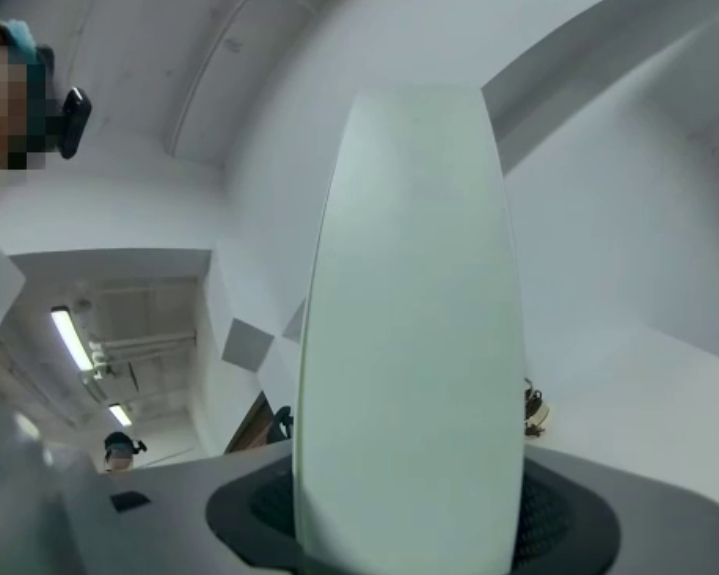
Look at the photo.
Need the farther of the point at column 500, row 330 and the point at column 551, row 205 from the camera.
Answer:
point at column 551, row 205
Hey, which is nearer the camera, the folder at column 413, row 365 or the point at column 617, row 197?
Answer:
folder at column 413, row 365
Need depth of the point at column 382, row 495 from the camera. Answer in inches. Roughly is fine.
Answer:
2
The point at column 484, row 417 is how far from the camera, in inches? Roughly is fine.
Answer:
2
